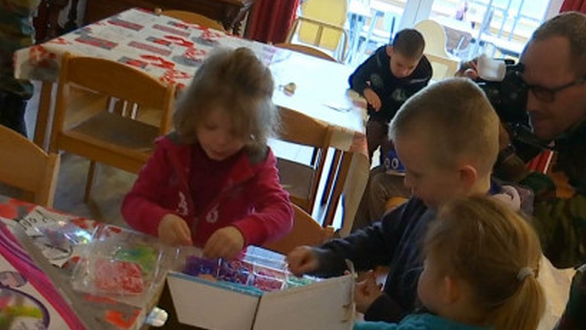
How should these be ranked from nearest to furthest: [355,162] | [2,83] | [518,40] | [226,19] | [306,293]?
[306,293]
[355,162]
[2,83]
[226,19]
[518,40]

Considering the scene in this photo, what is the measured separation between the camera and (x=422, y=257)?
1.37 meters

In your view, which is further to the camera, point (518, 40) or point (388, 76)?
point (518, 40)

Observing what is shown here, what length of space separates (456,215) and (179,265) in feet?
1.61

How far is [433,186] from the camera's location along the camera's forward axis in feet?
4.52

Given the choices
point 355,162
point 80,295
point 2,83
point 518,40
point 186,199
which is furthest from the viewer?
point 518,40

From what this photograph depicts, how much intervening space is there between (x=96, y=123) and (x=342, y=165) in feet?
3.13

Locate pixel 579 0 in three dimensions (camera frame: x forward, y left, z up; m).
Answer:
(5.07, -1.91, 1.10)

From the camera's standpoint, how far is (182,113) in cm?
174

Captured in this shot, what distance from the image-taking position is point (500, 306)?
108cm

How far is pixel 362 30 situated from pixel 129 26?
98.0 inches

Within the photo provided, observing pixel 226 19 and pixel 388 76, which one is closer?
pixel 388 76

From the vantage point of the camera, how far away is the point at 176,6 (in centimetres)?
469

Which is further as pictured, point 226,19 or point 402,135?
point 226,19

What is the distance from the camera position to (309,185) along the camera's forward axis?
9.42 feet

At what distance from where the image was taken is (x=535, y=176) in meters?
1.52

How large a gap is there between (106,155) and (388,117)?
149 centimetres

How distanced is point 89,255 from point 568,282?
132 inches

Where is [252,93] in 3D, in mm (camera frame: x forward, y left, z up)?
(1705, 87, 155)

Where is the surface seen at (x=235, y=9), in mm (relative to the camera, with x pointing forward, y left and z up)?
(4666, 335, 917)

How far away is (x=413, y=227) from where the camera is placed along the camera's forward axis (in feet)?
5.03

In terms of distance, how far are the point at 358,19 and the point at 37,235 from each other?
436cm

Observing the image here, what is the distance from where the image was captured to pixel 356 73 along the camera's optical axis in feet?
11.0
